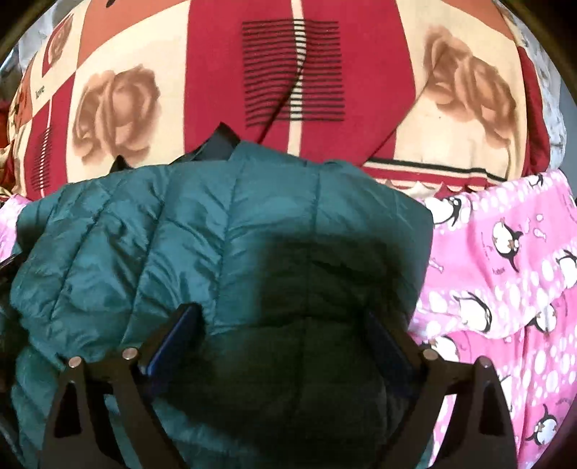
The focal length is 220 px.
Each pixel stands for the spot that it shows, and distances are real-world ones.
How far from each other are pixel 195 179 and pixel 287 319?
0.103m

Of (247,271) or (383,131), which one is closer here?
(247,271)

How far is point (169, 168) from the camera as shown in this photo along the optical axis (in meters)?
0.145

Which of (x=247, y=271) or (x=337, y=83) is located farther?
(x=337, y=83)

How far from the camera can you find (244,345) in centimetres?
9.6

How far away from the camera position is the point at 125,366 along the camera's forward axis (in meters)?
0.057

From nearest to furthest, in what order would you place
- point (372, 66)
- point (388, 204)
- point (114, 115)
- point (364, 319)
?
1. point (364, 319)
2. point (388, 204)
3. point (372, 66)
4. point (114, 115)

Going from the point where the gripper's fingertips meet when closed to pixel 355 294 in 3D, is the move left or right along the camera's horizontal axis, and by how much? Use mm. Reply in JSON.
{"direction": "right", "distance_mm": 38}

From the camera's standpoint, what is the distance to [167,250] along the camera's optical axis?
0.112 metres

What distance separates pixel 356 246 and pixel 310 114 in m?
0.154

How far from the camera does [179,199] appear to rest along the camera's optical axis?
12.6 centimetres

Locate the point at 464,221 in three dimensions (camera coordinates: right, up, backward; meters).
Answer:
(0.195, 0.026, -0.171)

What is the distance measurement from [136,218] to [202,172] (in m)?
0.053

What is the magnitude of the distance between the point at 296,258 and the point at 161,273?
0.243 ft

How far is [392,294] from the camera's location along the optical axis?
0.110 metres

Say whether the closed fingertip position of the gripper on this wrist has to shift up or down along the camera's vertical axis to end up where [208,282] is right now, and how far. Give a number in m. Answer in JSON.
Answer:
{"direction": "up", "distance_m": 0.018}

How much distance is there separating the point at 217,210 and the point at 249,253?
0.034 m

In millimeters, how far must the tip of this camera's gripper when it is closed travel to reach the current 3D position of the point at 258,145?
146

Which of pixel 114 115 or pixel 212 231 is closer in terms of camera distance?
pixel 212 231

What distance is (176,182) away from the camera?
13.5 centimetres

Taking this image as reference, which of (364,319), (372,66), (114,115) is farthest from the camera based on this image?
(114,115)

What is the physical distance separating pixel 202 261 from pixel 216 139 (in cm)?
13.1

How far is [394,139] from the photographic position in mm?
191

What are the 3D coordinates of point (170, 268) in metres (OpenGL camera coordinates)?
(-0.059, -0.012, -0.109)

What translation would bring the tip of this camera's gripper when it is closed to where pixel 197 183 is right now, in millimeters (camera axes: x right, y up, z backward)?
(-54, 78, -3)

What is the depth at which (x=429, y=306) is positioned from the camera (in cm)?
14.1

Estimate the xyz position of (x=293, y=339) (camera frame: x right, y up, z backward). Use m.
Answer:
(0.007, -0.044, -0.097)
